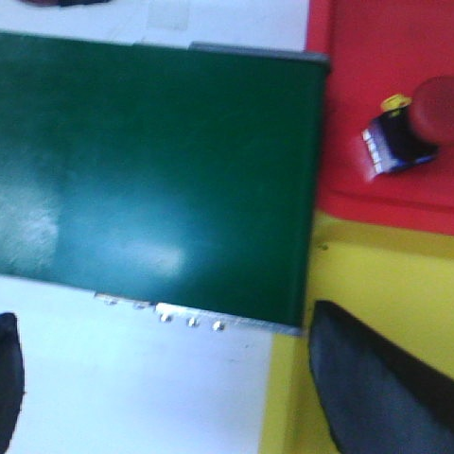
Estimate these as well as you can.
1. How far to go forward till I'm level with the red button located at 438,108? [meters]
0.147 metres
2. How deep is the red tray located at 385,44 relative to the fingertips, in the gripper's pointing direction? [meters]
0.249 metres
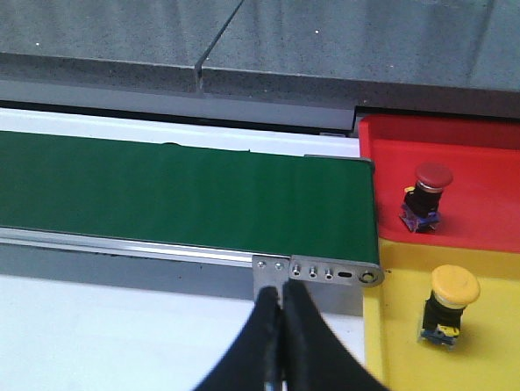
3. How far to go forward till I'm level with the yellow tray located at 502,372? [meters]
0.197 metres
4. How deep is the red button located at 433,175 relative to the fingertips, in the gripper's pointing direction? [meters]
0.330 metres
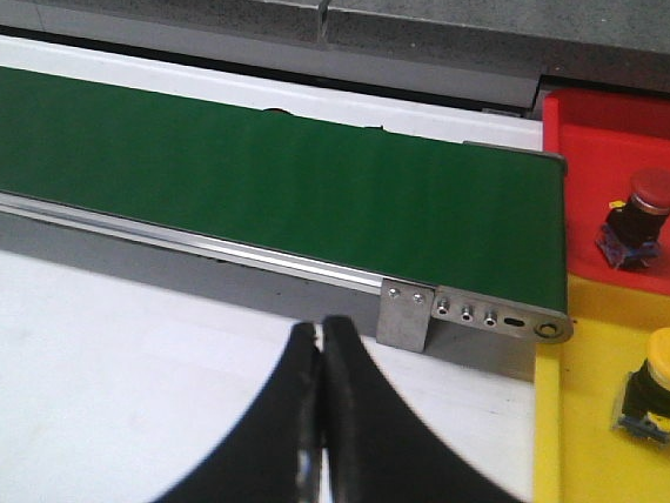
5. How far to go forward till I'm level with the yellow tray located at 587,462? [meters]
0.174 metres
6. How deep is the red button relative to the fingertips, in the gripper's pointing direction? [meters]
0.291 metres
